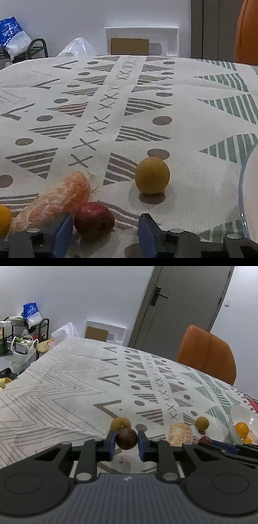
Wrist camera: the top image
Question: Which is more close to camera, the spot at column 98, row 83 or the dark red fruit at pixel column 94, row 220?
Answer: The dark red fruit at pixel column 94, row 220, by the look of it.

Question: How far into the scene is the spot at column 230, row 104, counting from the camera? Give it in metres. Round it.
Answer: Close to 0.29 metres.

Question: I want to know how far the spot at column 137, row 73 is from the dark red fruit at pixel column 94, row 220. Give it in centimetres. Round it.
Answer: Around 28 centimetres.

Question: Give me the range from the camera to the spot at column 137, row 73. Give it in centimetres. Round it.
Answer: 39 centimetres from the camera.

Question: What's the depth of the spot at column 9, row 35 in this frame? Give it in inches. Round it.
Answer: About 66 inches.

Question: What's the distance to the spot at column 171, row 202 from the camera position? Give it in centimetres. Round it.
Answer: It's roughly 18 centimetres from the lens.

